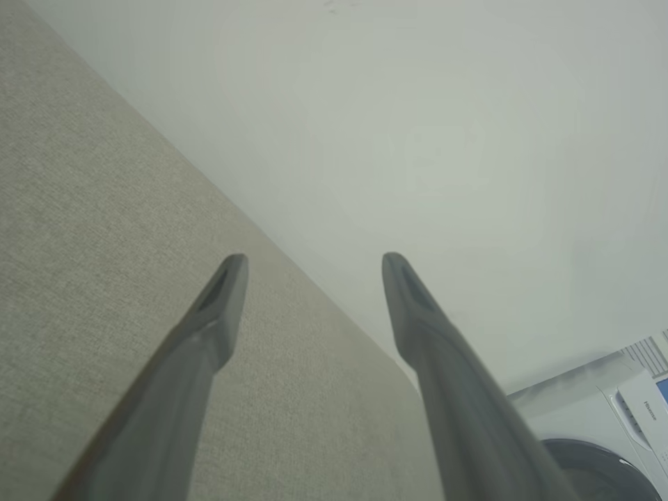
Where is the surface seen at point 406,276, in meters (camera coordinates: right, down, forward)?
(0.019, 0.007, 0.093)

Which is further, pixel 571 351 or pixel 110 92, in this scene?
pixel 571 351

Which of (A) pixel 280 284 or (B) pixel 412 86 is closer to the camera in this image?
(A) pixel 280 284

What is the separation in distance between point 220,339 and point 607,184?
0.90 m

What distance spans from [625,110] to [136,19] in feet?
2.80

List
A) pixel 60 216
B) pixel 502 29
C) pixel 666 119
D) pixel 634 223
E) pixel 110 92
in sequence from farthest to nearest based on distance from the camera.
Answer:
pixel 634 223 > pixel 666 119 > pixel 502 29 > pixel 110 92 > pixel 60 216

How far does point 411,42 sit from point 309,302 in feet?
1.40

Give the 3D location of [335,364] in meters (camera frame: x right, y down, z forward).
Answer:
(0.000, 0.145, 0.435)

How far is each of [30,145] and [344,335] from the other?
42.5 cm

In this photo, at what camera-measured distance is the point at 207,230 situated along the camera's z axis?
348 millimetres

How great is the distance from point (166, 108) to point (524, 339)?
3.504 feet

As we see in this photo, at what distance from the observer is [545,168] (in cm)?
67.8

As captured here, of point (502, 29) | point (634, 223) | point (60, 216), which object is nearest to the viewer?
point (60, 216)

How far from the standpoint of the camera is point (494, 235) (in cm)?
76.2

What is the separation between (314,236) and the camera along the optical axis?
0.70 metres

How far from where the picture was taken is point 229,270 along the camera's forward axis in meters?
0.10

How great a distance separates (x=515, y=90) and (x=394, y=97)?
0.22 metres

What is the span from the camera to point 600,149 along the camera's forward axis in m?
0.67

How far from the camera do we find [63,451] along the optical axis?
0.15 m

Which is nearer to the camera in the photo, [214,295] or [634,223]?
[214,295]

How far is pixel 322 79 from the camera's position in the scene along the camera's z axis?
1.728 ft

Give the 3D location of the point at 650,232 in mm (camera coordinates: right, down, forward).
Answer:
(775, -44, 815)

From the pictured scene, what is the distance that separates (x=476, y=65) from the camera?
1.797 ft
